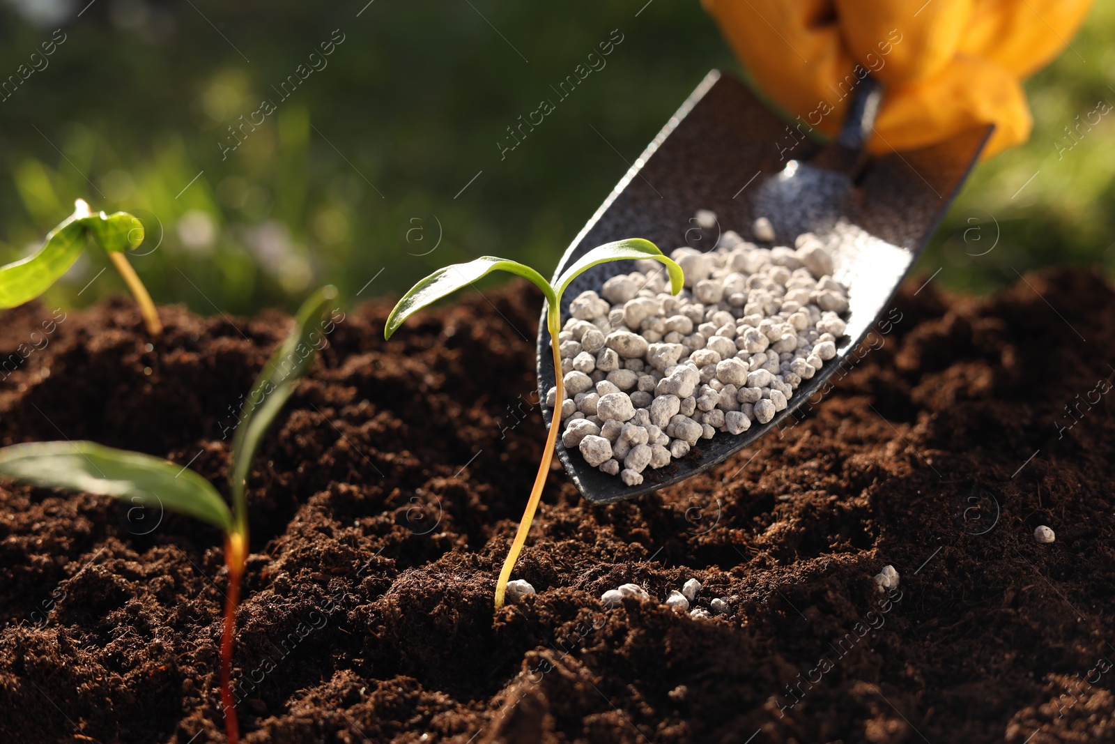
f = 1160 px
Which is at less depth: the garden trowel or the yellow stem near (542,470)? The yellow stem
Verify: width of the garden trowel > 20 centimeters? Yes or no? No
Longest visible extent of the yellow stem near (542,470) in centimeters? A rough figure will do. 5 centimeters
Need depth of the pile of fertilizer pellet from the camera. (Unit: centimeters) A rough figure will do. 23 centimeters
